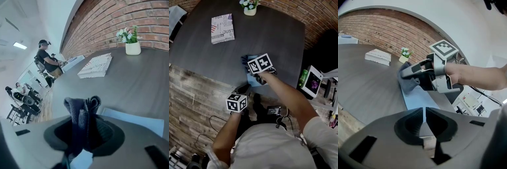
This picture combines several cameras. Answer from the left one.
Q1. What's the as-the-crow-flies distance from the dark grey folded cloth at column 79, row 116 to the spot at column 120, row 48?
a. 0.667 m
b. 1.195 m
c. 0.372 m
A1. a

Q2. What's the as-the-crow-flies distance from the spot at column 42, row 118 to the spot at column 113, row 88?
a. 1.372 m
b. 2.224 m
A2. b

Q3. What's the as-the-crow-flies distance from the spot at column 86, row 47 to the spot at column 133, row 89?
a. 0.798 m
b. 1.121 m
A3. b

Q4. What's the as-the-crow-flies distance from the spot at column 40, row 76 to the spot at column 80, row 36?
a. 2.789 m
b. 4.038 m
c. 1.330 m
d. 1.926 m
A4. b

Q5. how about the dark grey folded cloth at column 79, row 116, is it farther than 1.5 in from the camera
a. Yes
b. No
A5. a

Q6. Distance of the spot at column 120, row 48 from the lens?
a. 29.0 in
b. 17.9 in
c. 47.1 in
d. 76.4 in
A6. b

